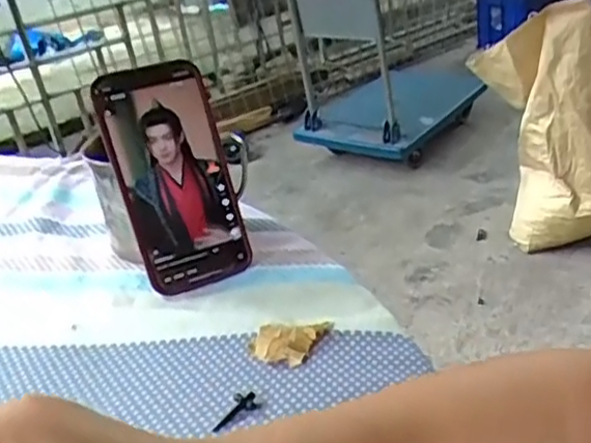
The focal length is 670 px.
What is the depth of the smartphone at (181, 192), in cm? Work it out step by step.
Opposite edges: (138, 67), (201, 287)
True span across the line of sight ≈ 16.4 cm
Apparent span = √((201 − 138)² + (287 − 67)²) = 229 px
Depth = focal length × true span ÷ apparent span = 670 × 16.4 ÷ 229 = 48.0 cm
